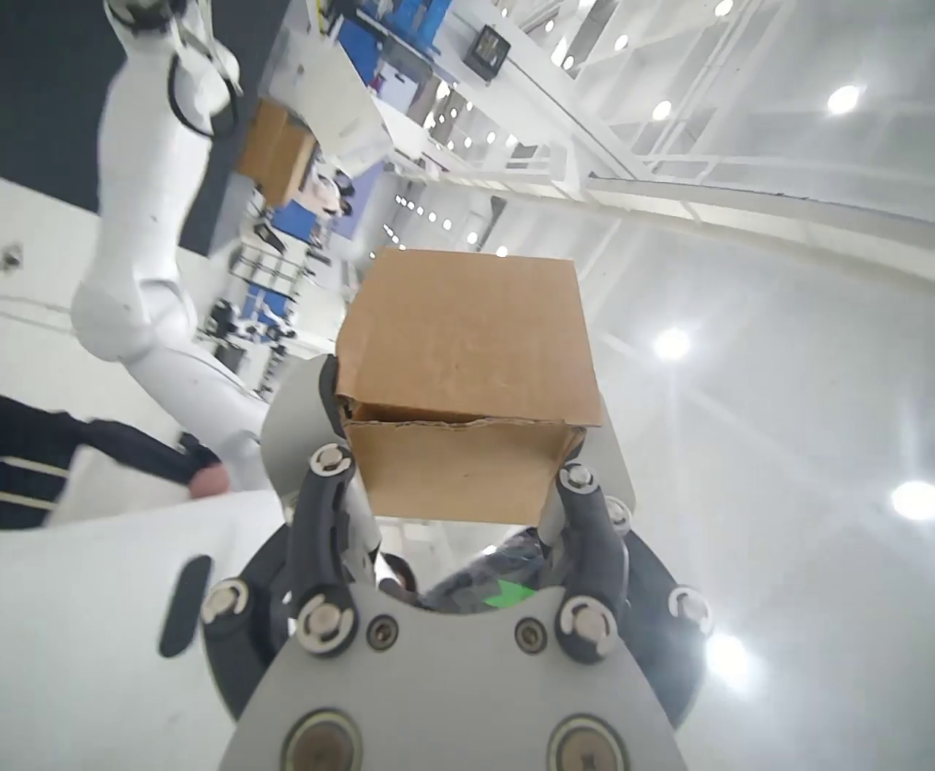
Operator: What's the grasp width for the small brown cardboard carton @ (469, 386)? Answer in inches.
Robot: Maybe 2.8 inches.
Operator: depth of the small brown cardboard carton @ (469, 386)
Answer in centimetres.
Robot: 9.6 centimetres.
